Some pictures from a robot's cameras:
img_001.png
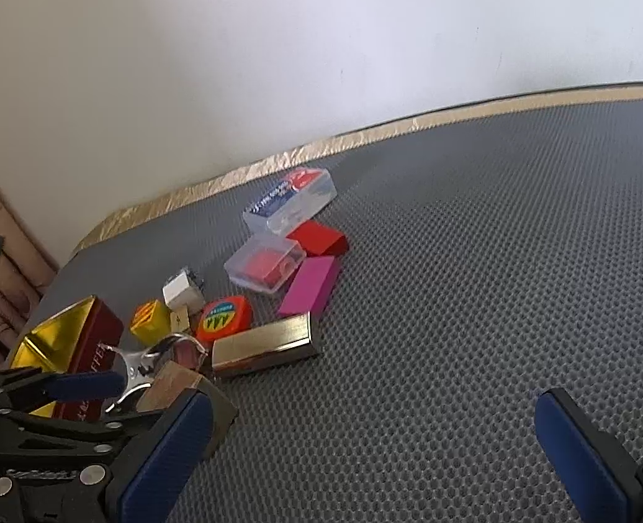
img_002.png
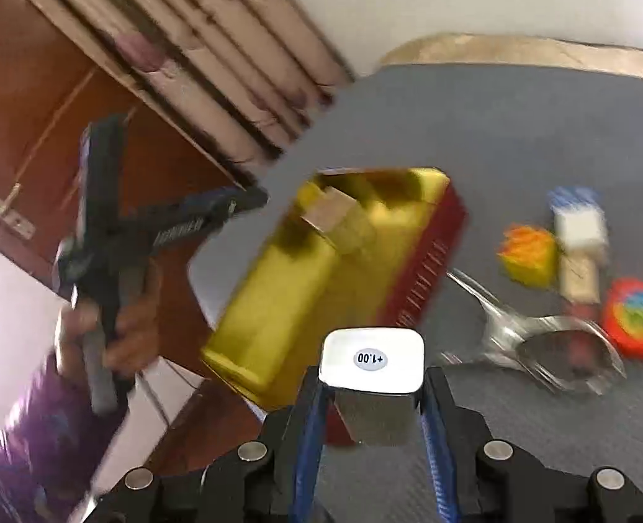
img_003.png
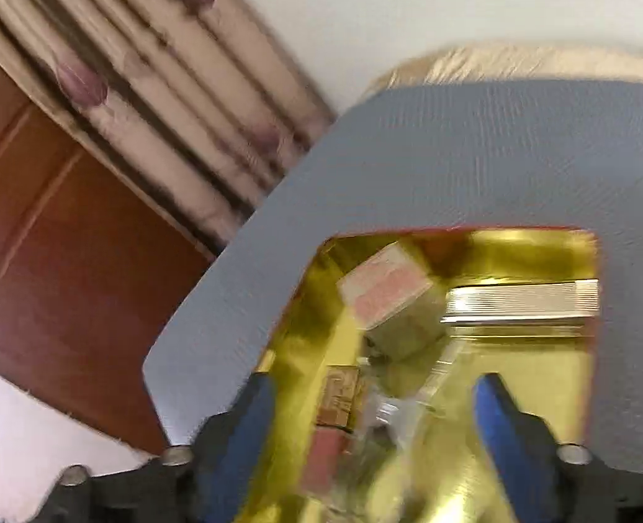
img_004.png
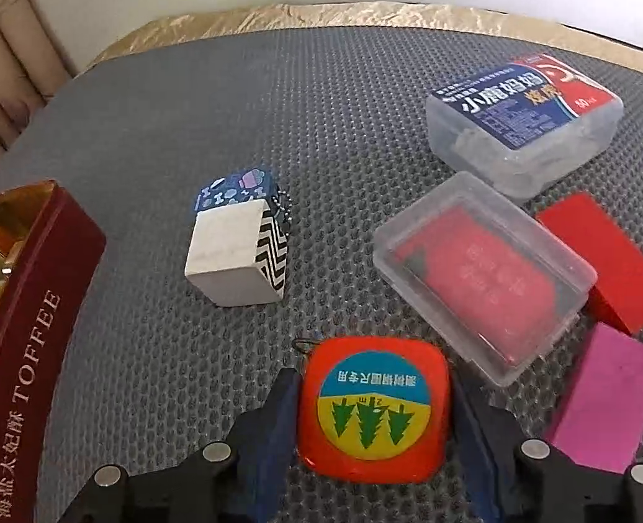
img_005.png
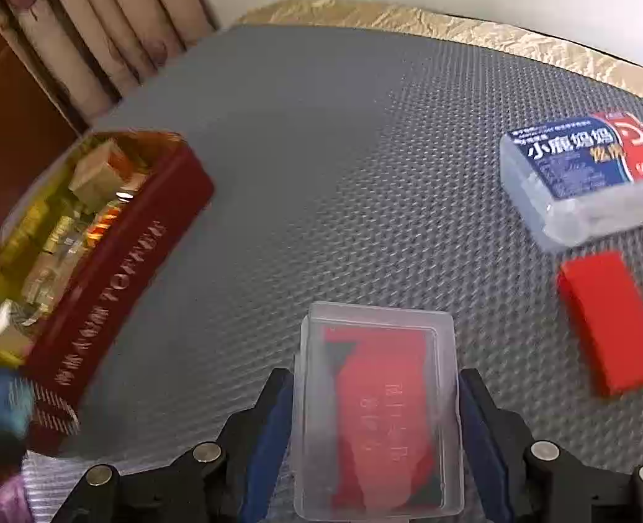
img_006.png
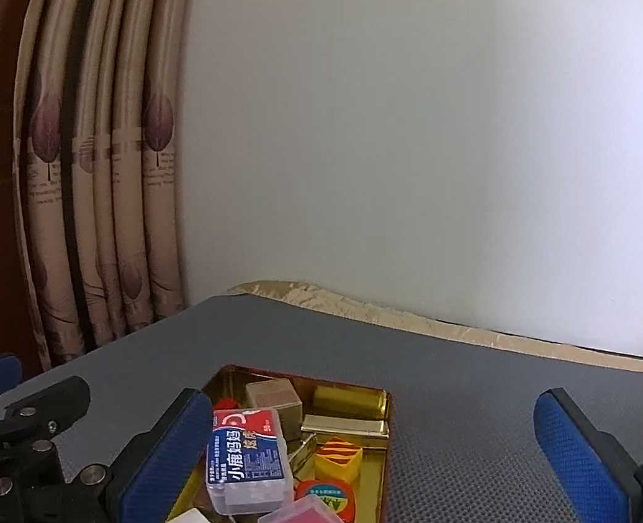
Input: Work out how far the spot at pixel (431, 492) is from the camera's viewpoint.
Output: 27 cm
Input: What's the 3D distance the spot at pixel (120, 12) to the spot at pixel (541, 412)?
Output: 98 cm
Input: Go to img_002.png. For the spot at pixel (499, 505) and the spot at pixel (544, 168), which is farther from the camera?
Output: the spot at pixel (544, 168)
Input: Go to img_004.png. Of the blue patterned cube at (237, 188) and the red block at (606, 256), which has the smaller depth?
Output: the red block
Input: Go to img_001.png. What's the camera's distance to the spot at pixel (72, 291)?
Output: 57 cm
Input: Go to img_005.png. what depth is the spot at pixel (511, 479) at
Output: 6 cm
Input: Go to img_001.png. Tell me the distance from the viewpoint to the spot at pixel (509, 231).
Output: 25 cm
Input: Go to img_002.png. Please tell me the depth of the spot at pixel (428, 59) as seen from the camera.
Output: 55 cm
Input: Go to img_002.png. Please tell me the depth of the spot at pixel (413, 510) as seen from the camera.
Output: 20 cm
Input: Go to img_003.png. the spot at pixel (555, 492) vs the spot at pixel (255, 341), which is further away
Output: the spot at pixel (255, 341)
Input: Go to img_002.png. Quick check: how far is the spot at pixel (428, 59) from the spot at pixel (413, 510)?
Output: 62 cm
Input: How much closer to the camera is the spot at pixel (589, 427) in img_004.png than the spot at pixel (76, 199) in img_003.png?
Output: 64 cm
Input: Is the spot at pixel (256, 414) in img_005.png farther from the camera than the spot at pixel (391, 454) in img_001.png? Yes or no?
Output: no
